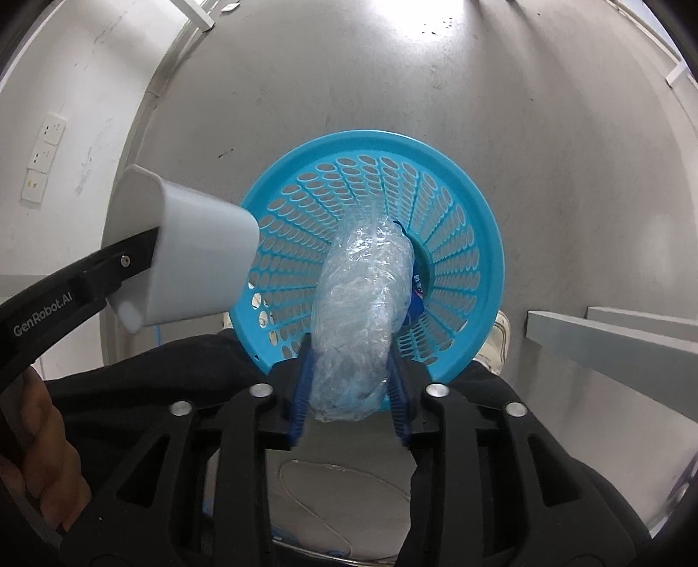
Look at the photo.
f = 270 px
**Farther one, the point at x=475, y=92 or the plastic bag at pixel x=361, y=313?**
The point at x=475, y=92

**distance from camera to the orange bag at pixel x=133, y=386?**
I can't tell, because I don't see any orange bag.

